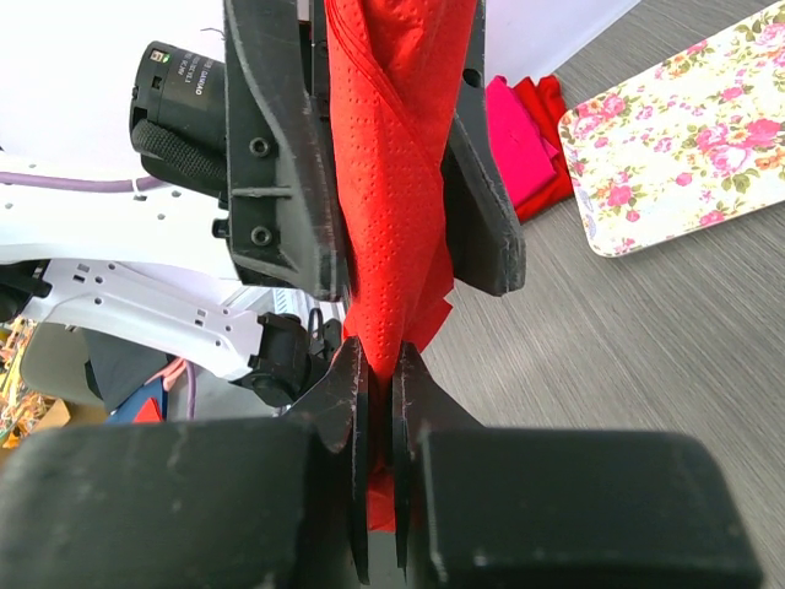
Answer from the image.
Q: From the wrist camera view, how far is the roll seen at <393, 160> from the fingertips?
a. 30.8cm
b. 6.7cm
c. 65.9cm
d. 14.4cm
A: b.
